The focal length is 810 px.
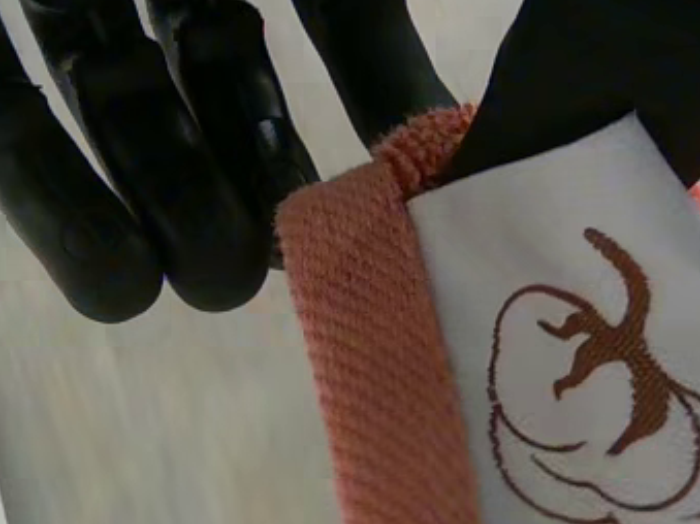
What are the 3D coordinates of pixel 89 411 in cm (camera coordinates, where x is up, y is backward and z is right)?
(-11.2, -59.1, -19.5)

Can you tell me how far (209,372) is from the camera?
580 mm

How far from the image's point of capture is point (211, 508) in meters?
0.556

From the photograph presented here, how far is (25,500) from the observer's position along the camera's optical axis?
0.583m

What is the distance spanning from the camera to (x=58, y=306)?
61.8 cm

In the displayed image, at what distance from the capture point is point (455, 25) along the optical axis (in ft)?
1.939

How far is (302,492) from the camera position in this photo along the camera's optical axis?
21.64 inches

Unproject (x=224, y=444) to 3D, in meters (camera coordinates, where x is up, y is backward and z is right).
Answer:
(-0.130, -0.565, -0.090)

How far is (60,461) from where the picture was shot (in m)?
0.585

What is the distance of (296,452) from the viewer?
21.90 inches

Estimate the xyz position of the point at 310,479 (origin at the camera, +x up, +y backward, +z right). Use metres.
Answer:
(-0.151, -0.550, -0.027)

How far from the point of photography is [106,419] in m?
0.587
